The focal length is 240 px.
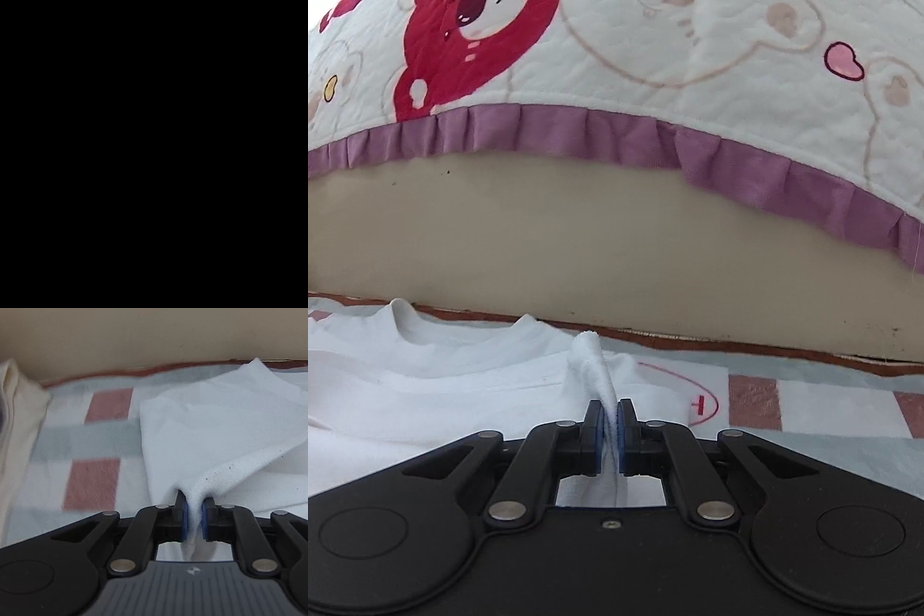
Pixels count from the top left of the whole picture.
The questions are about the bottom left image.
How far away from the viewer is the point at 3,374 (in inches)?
11.77

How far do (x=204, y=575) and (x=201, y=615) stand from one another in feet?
0.048

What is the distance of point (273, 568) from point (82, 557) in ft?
0.185

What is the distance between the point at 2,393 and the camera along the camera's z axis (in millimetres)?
296

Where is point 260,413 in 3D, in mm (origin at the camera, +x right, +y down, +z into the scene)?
(128, -58, 270)

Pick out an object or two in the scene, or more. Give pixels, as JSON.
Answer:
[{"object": "white T-shirt", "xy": [302, 439]}]

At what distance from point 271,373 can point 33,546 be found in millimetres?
342

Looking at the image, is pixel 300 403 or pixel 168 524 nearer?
pixel 168 524

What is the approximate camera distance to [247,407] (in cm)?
27.9

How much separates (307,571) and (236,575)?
0.068 ft

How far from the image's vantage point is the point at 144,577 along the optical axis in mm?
61

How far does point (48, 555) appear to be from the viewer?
0.225ft

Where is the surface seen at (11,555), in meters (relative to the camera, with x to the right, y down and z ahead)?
(-0.048, 0.031, 0.066)

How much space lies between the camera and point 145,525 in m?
0.093

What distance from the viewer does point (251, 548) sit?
7.0 centimetres

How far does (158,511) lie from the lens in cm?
10.7

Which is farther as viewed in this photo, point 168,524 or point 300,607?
point 168,524

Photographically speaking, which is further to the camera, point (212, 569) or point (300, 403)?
point (300, 403)
